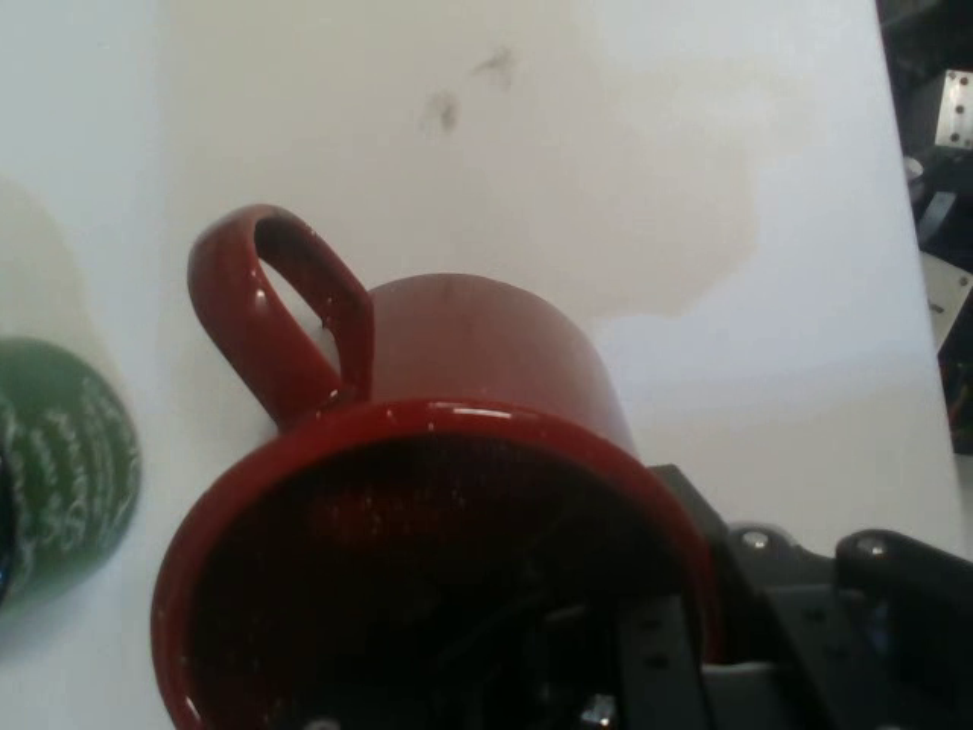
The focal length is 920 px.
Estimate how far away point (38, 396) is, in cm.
24.3
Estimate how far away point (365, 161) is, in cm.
27.9
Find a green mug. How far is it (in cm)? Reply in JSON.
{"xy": [63, 458], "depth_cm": 24.2}
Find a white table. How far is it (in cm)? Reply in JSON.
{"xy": [684, 181], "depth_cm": 27.1}
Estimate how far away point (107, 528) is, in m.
0.27
